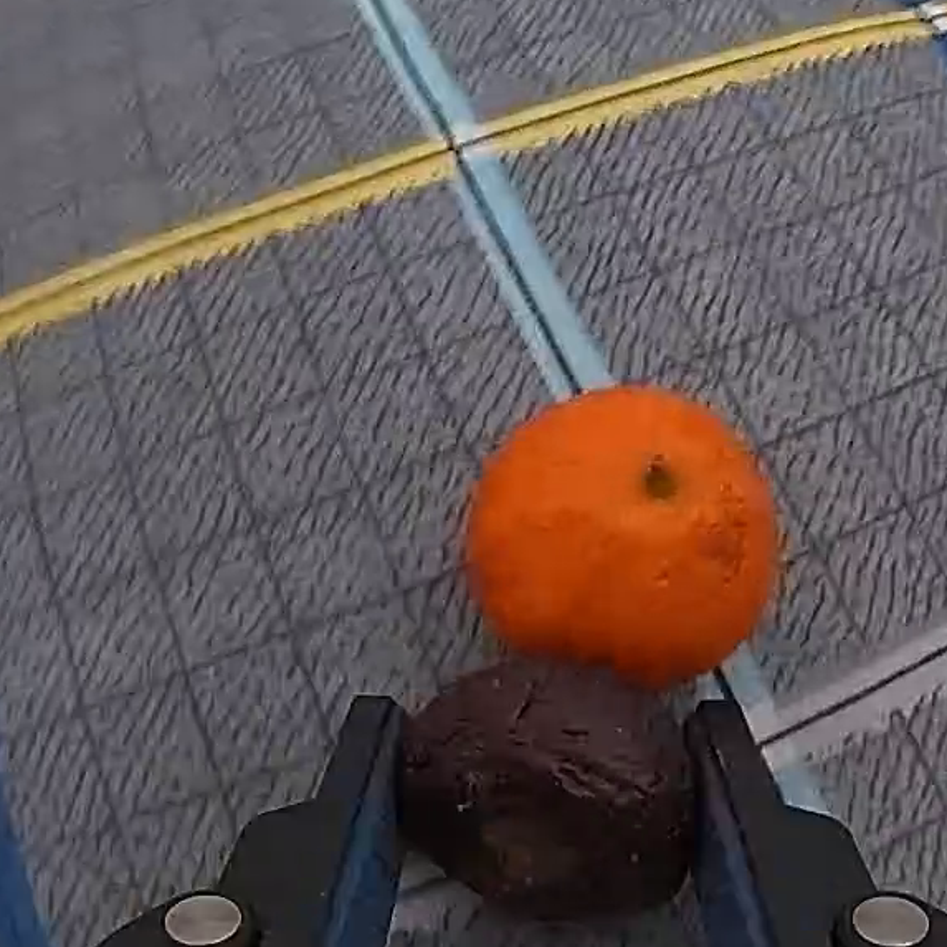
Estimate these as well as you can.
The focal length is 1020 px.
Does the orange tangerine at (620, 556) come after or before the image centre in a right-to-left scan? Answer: before
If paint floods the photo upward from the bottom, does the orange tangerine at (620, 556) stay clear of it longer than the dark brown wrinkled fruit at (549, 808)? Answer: yes
